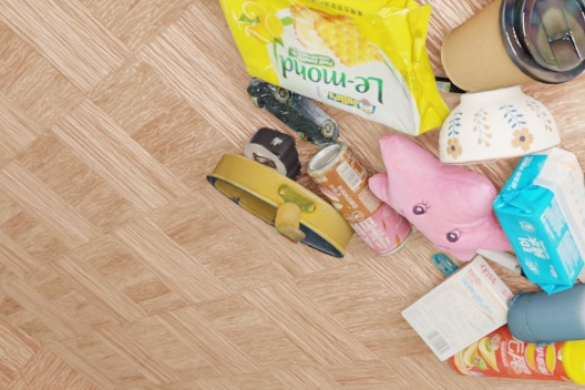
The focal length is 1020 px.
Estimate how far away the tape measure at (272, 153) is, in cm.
125.5
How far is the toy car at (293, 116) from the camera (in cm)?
114.8
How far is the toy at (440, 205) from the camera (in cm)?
109.6
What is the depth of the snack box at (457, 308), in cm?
127.0
